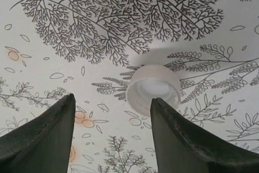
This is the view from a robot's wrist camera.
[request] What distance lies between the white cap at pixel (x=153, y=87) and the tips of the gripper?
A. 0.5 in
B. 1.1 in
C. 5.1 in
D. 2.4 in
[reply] B.
